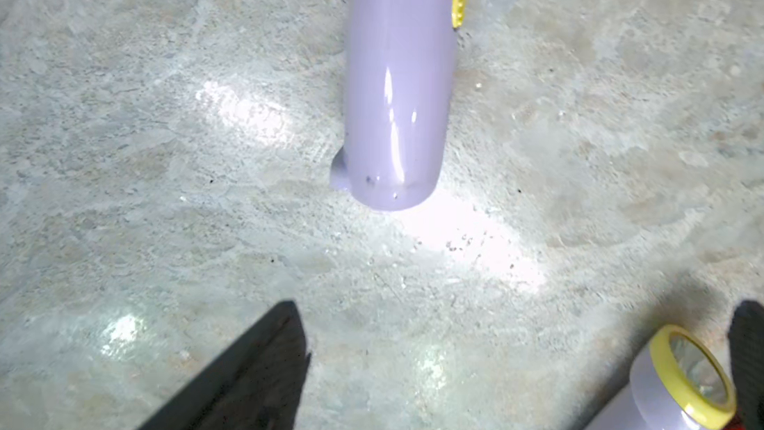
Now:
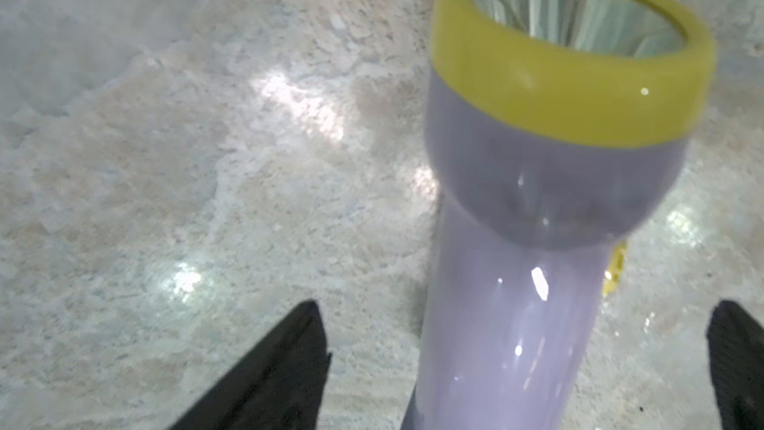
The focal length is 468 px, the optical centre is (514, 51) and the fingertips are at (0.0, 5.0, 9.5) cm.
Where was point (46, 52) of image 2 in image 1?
out of view
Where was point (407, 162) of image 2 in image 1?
out of view
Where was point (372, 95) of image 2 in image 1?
out of view
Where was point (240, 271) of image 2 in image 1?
[215, 67]
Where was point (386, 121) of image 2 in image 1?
out of view
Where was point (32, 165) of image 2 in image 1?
out of view
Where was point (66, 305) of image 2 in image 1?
[82, 98]
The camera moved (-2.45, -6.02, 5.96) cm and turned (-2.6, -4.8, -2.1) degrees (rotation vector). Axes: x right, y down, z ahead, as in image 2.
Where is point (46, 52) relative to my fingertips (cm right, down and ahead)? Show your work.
Match in image 1: out of view, so can't triangulate
Depth by eye ≈ 9.8 cm
Right of the camera = (x - centre x) * depth / focal length = (46 - 514) * 9.8 / 468 = -9.8 cm
Down from the camera = (y - centre y) * depth / focal length = (52 - 51) * 9.8 / 468 = 0.0 cm
From the fingertips = (right, down, depth) - fingertips = (-9.8, 0.0, 9.8) - (0.0, 5.0, 9.5) = (-9.8, -5.0, 0.3) cm
Between the fingers? no
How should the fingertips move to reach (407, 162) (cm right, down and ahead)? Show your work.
Match in image 1: out of view, so can't triangulate
Depth by eye ≈ 11.3 cm
Right of the camera ≈ -2.6 cm
Down from the camera ≈ 2.5 cm
From the fingertips = (right, down, depth) - fingertips = (-2.6, 2.5, 11.3) - (0.0, 5.0, 9.5) = (-2.6, -2.5, 1.8) cm
Between the fingers? no
